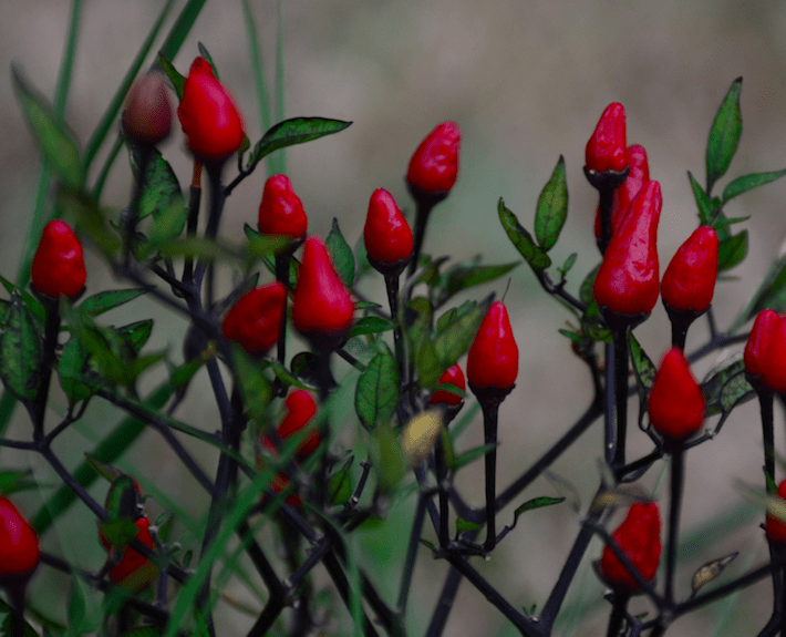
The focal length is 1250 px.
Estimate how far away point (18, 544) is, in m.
0.29
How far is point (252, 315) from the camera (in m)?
0.29
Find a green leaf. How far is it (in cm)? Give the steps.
Position in the image: (49, 133)
Opposite edges: (11, 67), (80, 186)
Size in the image = √((80 − 11)² + (186 − 67)²) = 138 px
Real size ≈ 2.9 cm
Distance from the camera = focal length × real size / size in the image = 1250 × 2.9 / 138 = 26.3 cm
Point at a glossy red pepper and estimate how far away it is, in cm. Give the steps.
Position in the image: (632, 258)
Opposite edges: (619, 314), (651, 181)
Size in the image = √((651 − 619)² + (314 − 181)²) = 137 px
Real size ≈ 3.2 cm
Distance from the camera = focal length × real size / size in the image = 1250 × 3.2 / 137 = 29.2 cm
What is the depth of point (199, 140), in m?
0.28
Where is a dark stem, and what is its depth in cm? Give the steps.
Position in the image: (673, 516)
Opposite edges: (669, 605), (680, 441)
Size in the image = √((680 − 669)² + (605 − 441)²) = 164 px
Real size ≈ 3.8 cm
Distance from the camera = focal length × real size / size in the image = 1250 × 3.8 / 164 = 29.0 cm
